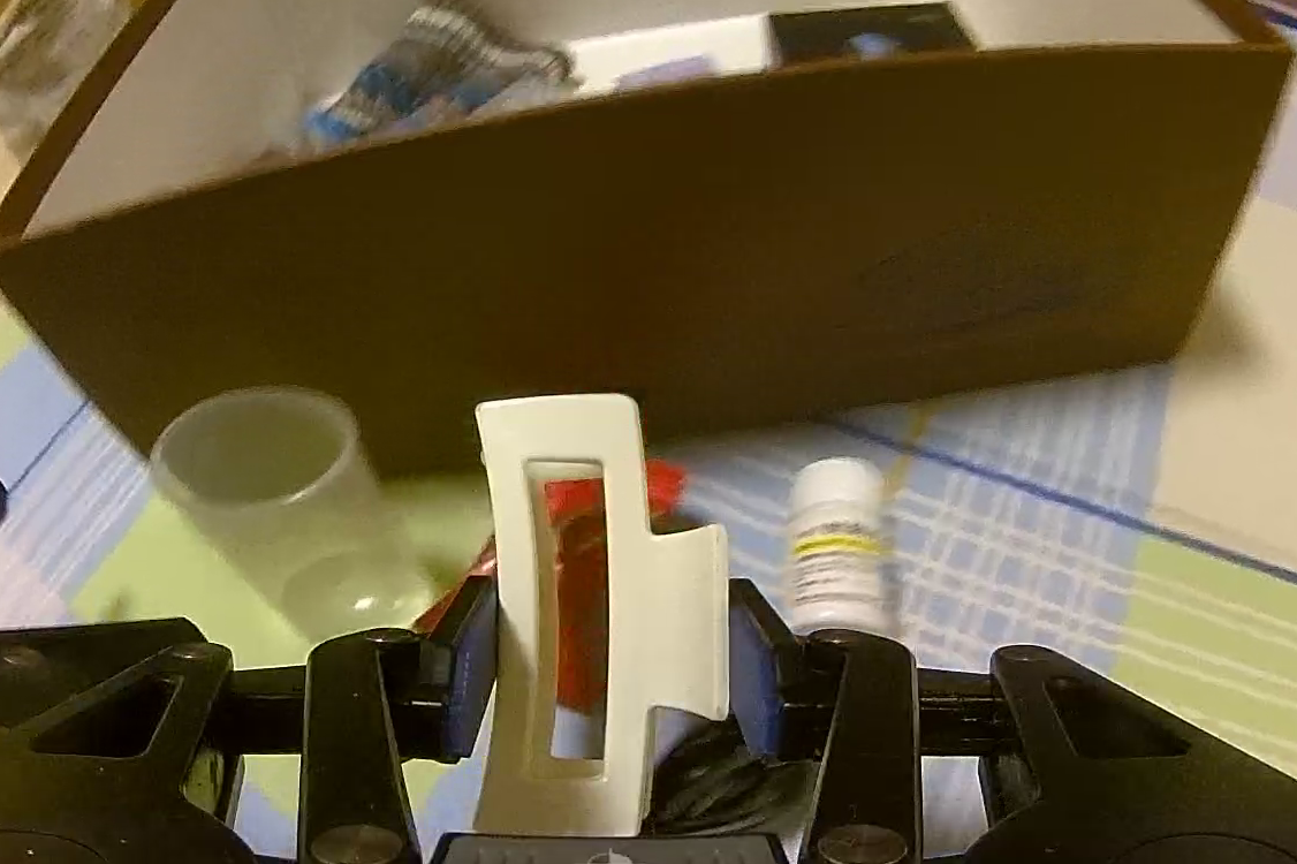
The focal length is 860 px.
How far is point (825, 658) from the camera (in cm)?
9.6
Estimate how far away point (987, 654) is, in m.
0.20
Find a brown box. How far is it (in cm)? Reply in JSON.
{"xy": [667, 241], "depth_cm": 19.1}
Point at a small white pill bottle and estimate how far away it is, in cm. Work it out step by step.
Location: (828, 540)
Opposite edges: (789, 546), (885, 546)
Size in the image = 885 - 789 = 96 px
Actual size: about 2.4 cm
Distance from the camera = focal length * actual size / size in the image = 860 * 2.4 / 96 = 21.5 cm
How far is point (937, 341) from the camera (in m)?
0.23
